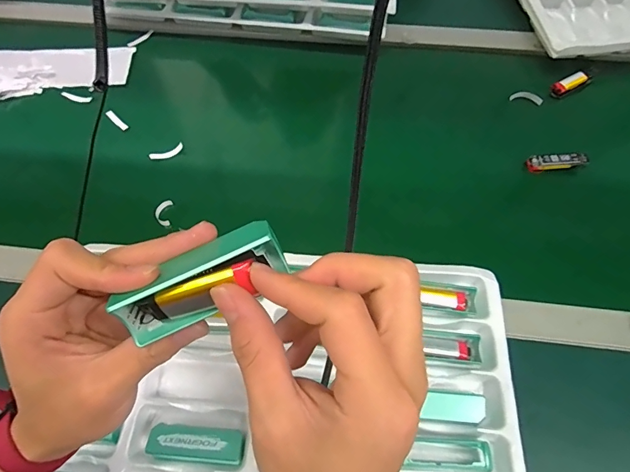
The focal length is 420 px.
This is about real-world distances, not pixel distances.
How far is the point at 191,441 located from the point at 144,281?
233 mm

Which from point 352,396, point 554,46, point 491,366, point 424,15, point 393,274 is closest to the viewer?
point 352,396

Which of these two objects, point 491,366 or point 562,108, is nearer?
point 491,366

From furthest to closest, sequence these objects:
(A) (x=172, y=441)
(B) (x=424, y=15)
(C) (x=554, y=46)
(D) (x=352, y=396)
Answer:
(B) (x=424, y=15), (C) (x=554, y=46), (A) (x=172, y=441), (D) (x=352, y=396)

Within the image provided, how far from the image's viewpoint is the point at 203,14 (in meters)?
0.642

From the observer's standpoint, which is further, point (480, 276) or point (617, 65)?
point (617, 65)

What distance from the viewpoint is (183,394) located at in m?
0.399

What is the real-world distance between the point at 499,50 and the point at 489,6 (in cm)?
11.3

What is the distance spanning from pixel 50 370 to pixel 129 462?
0.211 m

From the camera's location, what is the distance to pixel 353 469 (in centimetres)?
15.0

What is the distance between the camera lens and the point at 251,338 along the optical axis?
0.167m

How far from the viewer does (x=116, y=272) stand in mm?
179

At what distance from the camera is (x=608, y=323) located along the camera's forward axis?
1.410 feet

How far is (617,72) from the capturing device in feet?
2.006

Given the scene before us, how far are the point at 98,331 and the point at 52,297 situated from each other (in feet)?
0.151

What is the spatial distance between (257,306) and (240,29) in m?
0.601

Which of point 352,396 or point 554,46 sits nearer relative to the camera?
point 352,396

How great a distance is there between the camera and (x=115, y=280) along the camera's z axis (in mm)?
179

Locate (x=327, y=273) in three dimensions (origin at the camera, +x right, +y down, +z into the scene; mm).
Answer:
(5, 16, 176)

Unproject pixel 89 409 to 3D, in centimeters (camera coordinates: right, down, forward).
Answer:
(-10.5, 8.1, 19.0)

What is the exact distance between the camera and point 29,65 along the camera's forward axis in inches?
23.94

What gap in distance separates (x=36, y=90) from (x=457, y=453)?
70.3cm

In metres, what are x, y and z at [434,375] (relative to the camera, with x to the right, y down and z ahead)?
(0.113, 0.132, 0.401)
